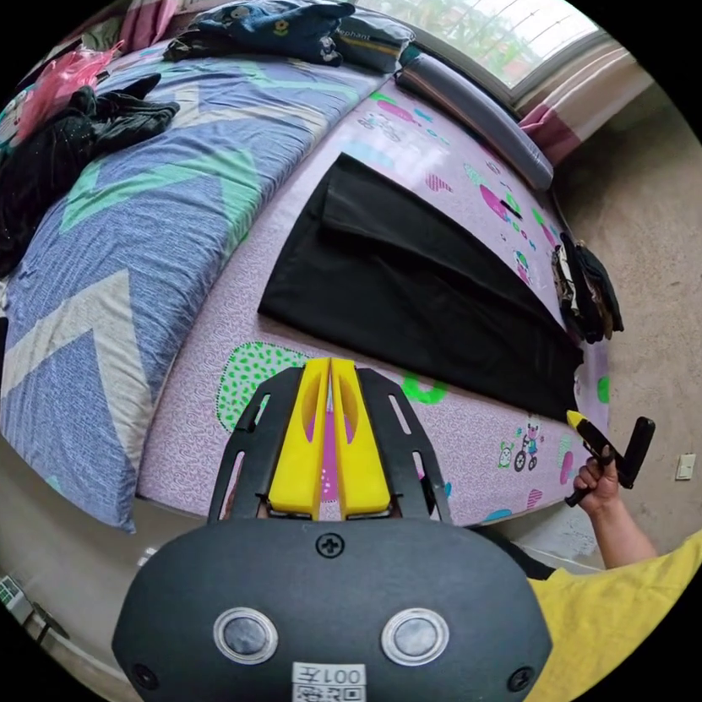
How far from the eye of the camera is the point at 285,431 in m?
0.08

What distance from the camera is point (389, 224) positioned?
43.9cm

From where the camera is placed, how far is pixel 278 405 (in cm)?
9.0

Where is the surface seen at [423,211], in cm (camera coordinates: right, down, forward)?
(17.1, -32.6, 49.3)

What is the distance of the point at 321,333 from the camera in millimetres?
337

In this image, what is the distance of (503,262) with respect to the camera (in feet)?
1.91

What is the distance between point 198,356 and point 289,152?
0.37 m

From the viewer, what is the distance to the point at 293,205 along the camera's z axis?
369 millimetres

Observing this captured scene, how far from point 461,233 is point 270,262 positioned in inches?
18.58

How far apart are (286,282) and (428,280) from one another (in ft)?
0.86

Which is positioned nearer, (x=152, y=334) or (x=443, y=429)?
(x=152, y=334)

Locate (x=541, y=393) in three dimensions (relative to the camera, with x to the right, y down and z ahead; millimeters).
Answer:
(542, 111, 544)

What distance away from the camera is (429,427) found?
381 mm

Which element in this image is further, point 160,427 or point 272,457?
point 160,427

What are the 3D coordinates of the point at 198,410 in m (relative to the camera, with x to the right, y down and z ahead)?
(-0.192, 0.074, 0.256)

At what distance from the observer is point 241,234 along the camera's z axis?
0.30m

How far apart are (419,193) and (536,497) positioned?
2.944 ft

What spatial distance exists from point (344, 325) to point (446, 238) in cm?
35.5

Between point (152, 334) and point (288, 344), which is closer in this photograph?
point (152, 334)

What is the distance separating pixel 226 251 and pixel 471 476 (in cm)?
57.3

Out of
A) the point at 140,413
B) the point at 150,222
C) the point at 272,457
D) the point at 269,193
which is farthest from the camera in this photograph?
the point at 269,193

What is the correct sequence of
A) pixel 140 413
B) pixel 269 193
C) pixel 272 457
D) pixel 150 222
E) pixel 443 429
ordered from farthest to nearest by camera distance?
pixel 443 429, pixel 269 193, pixel 150 222, pixel 140 413, pixel 272 457

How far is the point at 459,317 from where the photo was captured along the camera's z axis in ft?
1.50
